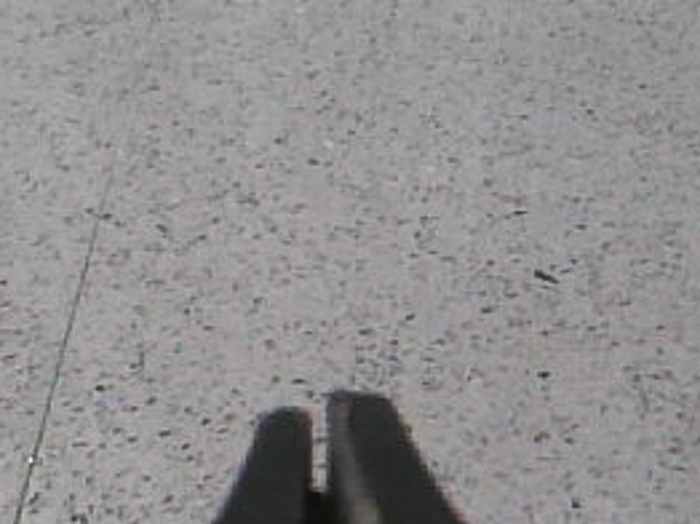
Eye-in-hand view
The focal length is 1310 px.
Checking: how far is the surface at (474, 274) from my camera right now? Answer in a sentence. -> Along the camera's viewing axis, the surface at (474, 274) is 13.8 inches out.
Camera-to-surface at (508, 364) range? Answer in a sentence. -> The depth of the surface at (508, 364) is 12.9 inches.
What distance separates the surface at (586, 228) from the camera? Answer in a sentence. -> The surface at (586, 228) has a depth from the camera of 14.2 inches.
